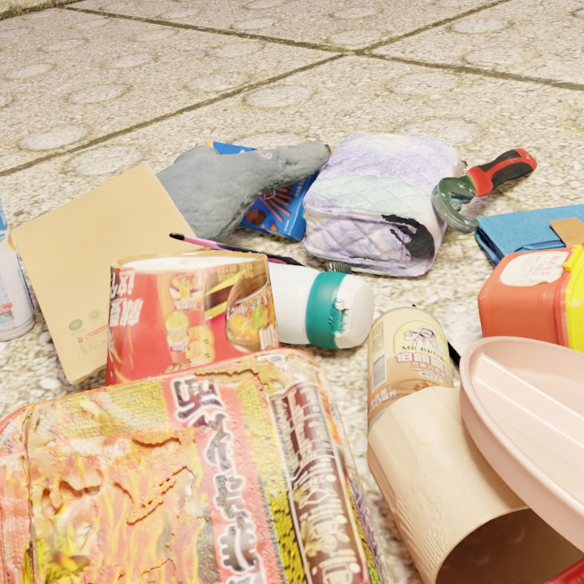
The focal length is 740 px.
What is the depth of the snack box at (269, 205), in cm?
81.7
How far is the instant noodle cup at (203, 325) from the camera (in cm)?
51.9
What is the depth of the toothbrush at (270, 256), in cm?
65.1
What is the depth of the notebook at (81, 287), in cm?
64.9
